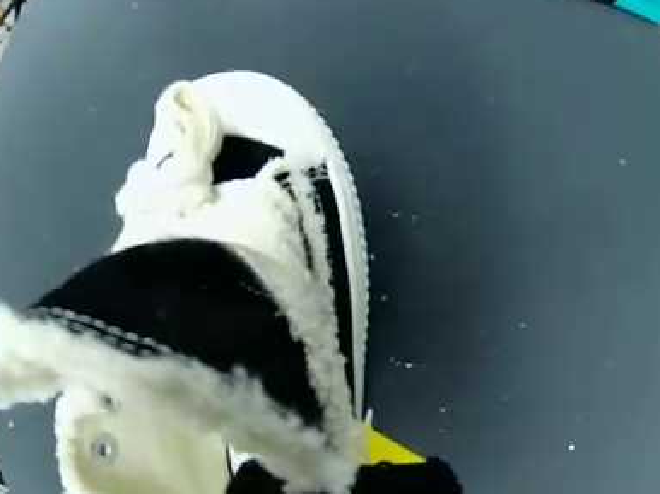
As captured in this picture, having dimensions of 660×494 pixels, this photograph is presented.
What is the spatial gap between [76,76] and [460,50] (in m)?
0.28

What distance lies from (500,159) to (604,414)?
167mm

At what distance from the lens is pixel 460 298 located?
0.554 ft

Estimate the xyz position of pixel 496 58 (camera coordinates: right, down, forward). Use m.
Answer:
(0.102, -0.121, 0.186)

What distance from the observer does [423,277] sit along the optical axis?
171 millimetres

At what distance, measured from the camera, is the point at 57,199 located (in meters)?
0.20

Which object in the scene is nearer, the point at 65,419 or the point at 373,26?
the point at 65,419

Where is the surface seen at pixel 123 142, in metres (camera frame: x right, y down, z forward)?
(-0.130, -0.070, 0.195)

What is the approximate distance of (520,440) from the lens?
0.16 m

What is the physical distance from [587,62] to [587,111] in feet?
0.16

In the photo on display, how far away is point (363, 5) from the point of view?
19.7 cm

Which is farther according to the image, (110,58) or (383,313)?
(110,58)

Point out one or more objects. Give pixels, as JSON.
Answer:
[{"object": "fleece-lined tongue", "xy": [180, 347]}, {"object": "shoe", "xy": [265, 194]}]

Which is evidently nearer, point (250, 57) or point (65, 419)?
point (65, 419)

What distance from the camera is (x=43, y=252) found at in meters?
0.19

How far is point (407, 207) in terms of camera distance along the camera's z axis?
0.579 ft

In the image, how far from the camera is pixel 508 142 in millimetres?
178

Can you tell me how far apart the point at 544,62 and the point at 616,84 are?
2.63 inches
